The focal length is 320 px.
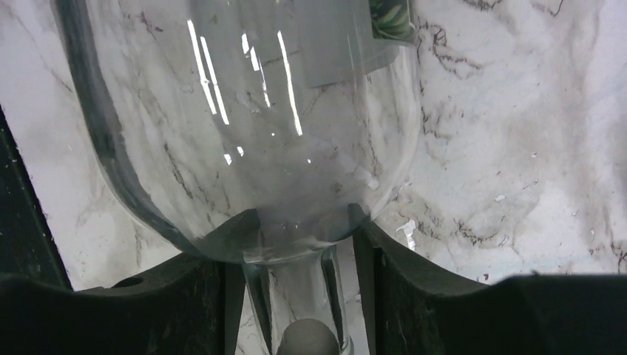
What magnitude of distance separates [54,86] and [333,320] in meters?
0.175

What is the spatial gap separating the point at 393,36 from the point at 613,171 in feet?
0.380

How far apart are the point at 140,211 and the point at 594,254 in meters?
0.219

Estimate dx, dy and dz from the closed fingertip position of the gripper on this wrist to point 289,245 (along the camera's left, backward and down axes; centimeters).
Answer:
(0.7, -0.5, 1.3)

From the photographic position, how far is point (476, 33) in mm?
134

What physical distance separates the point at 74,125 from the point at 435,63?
6.58 inches

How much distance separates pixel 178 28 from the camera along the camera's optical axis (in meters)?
0.137

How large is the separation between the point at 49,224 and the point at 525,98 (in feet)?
0.765

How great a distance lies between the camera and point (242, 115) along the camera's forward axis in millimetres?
144

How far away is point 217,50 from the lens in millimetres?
138

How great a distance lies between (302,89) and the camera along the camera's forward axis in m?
0.140

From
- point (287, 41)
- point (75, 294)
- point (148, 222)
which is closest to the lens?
point (75, 294)

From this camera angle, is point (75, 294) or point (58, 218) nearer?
point (75, 294)

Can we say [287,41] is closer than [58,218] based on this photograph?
Yes

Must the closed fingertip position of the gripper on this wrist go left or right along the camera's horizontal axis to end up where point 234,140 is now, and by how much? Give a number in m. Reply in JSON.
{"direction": "left", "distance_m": 0.032}

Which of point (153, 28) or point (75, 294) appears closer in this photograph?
point (75, 294)

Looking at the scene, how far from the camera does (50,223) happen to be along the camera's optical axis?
0.523 feet

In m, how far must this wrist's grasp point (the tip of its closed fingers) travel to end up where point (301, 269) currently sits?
0.027

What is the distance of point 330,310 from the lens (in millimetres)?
163

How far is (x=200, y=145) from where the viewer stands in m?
0.148

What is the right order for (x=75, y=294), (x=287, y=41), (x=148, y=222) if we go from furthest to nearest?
(x=148, y=222), (x=287, y=41), (x=75, y=294)

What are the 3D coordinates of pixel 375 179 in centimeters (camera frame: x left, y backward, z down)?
(-2.8, -14.9, 0.0)

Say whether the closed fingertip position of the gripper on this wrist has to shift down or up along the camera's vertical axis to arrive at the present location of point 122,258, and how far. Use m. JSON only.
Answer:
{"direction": "down", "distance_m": 0.021}

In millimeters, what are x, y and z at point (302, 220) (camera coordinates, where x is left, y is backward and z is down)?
(6, -155, 20)

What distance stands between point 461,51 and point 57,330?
153 mm

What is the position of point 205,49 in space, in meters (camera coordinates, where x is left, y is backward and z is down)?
(0.047, -0.138, -0.056)

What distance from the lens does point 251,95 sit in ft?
0.465
